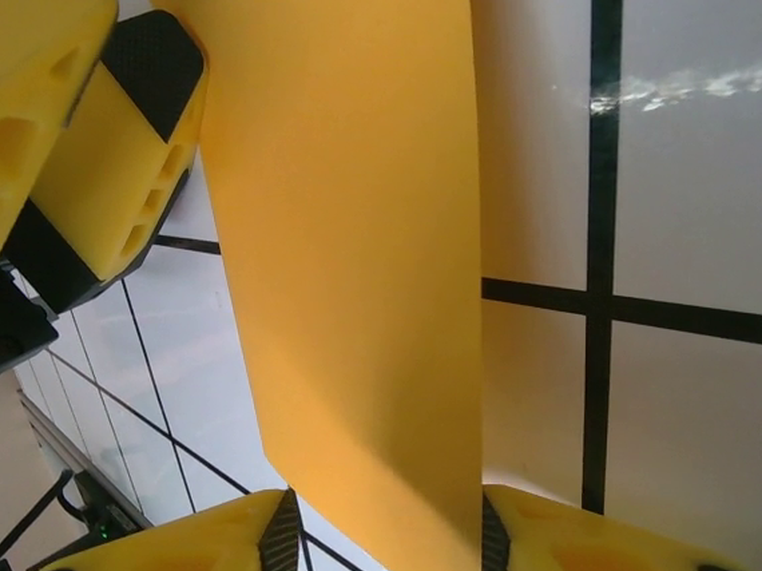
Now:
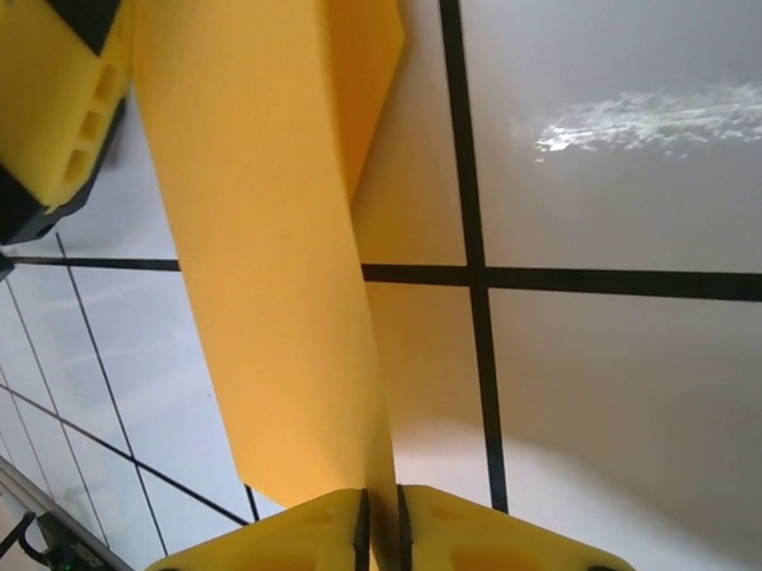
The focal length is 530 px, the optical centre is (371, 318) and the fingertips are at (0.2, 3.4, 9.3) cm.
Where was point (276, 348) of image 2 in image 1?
[333, 349]
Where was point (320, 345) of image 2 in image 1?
[392, 357]
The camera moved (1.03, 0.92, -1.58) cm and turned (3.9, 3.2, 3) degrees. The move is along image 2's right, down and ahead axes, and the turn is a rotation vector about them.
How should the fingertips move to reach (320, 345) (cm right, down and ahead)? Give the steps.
Match in image 1: (392, 357)
Lens distortion: small
Corrected for the turn = (392, 357) rotated by (-3.9, -3.2, -3) degrees = (365, 393)
Disparity in y = 393 - 345 = 48 px
Pixels from centre = 393 - 318 = 75 px
Depth = (focal length · move down - pixels from centre · move ahead) / disparity = (530 · 0.92 - 75 · (-1.58)) / 48 = (487.6 - (-118.5)) / 48 = 606.1 / 48 = 12.6 cm
Right of the camera = (x - centre x) · depth / focal length = (320 - 371) · 12.6 / 530 = -1.2 cm
Down from the camera = (y - centre y) · depth / focal length = (345 - 318) · 12.6 / 530 = 0.6 cm
Offset = (right, down, depth) - fingertips = (-1.2, 0.6, 12.6) - (0.2, 3.4, 9.3) = (-1.4, -2.8, 3.3) cm
Between the fingers? no
